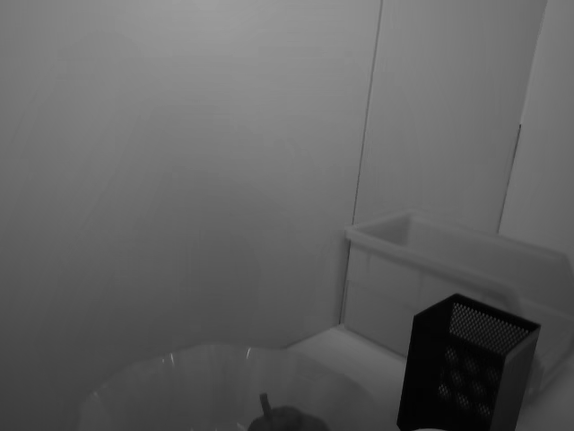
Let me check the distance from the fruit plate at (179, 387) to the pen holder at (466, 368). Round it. The direct distance between the fruit plate at (179, 387) and the pen holder at (466, 368) works out to 0.22 m.
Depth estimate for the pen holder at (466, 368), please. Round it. From the look of it, the pen holder at (466, 368) is 0.39 m from the camera.
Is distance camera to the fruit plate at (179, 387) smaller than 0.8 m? Yes
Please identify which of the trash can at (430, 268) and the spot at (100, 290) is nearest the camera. Looking at the trash can at (430, 268) and the spot at (100, 290), what sits nearer the lens is the spot at (100, 290).
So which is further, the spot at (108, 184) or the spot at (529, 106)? Of the spot at (108, 184) and the spot at (529, 106), the camera is farther from the spot at (529, 106).
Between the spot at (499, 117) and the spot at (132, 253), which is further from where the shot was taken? Depth comparison of the spot at (132, 253) and the spot at (499, 117): the farther is the spot at (499, 117).
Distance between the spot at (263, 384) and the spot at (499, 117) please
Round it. The Euclidean distance from the spot at (263, 384) to the spot at (499, 117) measures 0.55 m.
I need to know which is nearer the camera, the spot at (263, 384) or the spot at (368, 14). The nearer to the camera, of the spot at (263, 384) and the spot at (368, 14), is the spot at (263, 384).
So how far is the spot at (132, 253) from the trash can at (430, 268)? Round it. As the crow flies, the spot at (132, 253) to the trash can at (430, 268) is 0.28 m.
